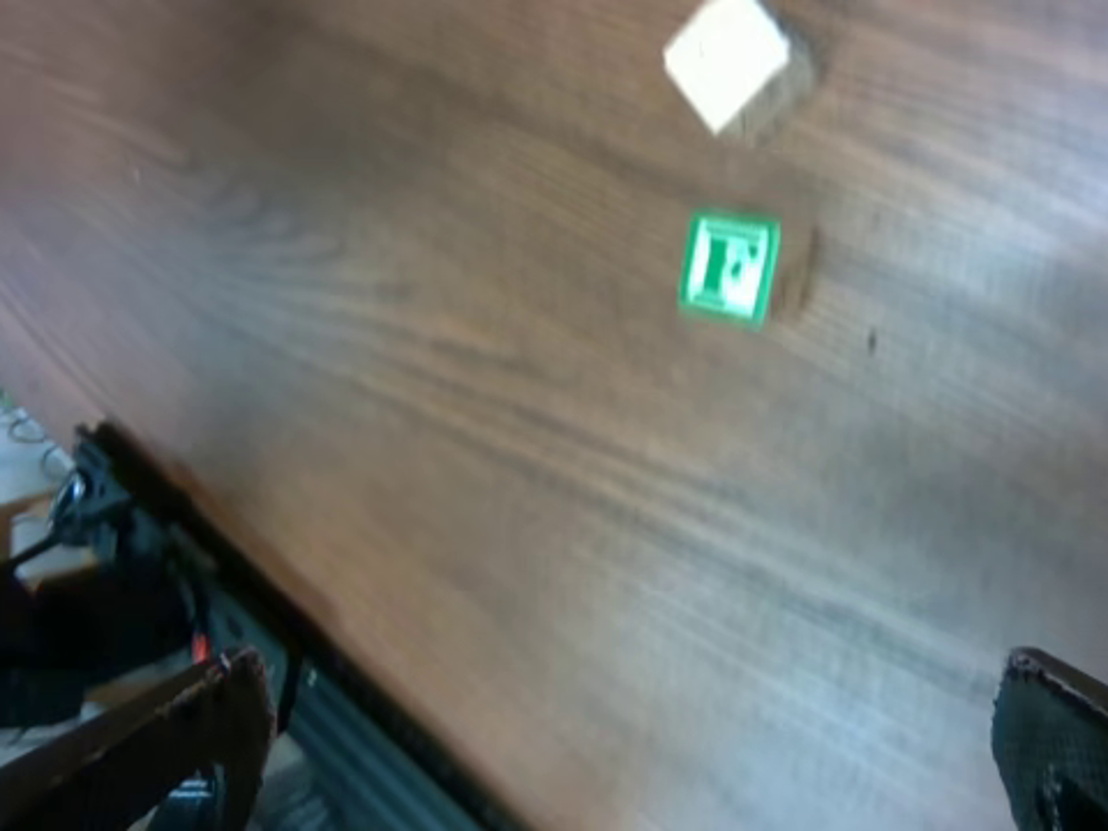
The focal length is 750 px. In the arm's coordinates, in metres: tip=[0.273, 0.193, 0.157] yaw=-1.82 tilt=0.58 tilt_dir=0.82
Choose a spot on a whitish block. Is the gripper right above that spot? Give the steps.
Whitish block: pixel (739, 68)
Going straight down, the gripper lands at: (892, 451)
Error right in the picture ≈ -0.043 m
Error up in the picture ≈ 0.113 m
Picture right, in the arm's axes = (cos(yaw), sin(yaw)) = (cos(-1.82), sin(-1.82)) = (-0.247, -0.969)
Picture up, in the arm's axes = (-sin(yaw), cos(yaw)) = (0.969, -0.247)
Move = error right * picture right + error up * picture up = -0.043 * (-0.247, -0.969) + 0.113 * (0.969, -0.247) = (0.120, 0.014) m
Target = tip + move = (0.273, 0.193) + (0.120, 0.014) = (0.393, 0.207) m
Length of the move = sqrt(0.120^2 + 0.014^2) = 0.121 m
Lined up (within 0.02 m)? 0.121 >= 0.02, so no
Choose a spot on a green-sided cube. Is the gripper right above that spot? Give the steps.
Green-sided cube: pixel (735, 241)
Going straight down, the gripper lands at: (892, 451)
Error right in the picture ≈ -0.043 m
Error up in the picture ≈ 0.064 m
Picture right, in the arm's axes = (cos(yaw), sin(yaw)) = (cos(-1.82), sin(-1.82)) = (-0.247, -0.969)
Picture up, in the arm's axes = (-sin(yaw), cos(yaw)) = (0.969, -0.247)
Move = error right * picture right + error up * picture up = -0.043 * (-0.247, -0.969) + 0.064 * (0.969, -0.247) = (0.073, 0.026) m
Target = tip + move = (0.273, 0.193) + (0.073, 0.026) = (0.346, 0.219) m
Length of the move = sqrt(0.073^2 + 0.026^2) = 0.077 m
Lined up (within 0.02 m)? 0.077 >= 0.02, so no
